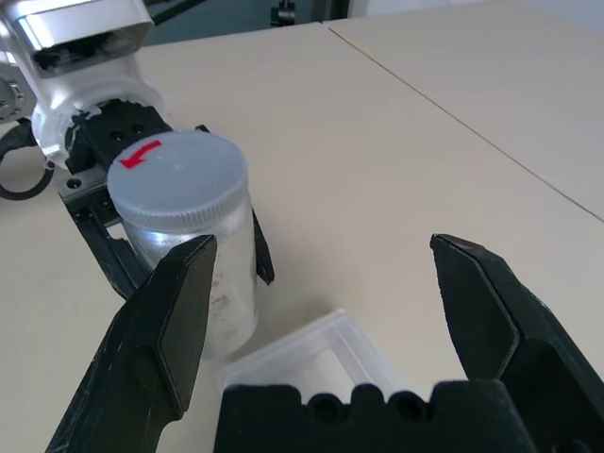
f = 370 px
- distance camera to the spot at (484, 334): 90 millimetres
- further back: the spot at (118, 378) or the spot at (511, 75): The spot at (511, 75)
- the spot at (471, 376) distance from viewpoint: 96 millimetres
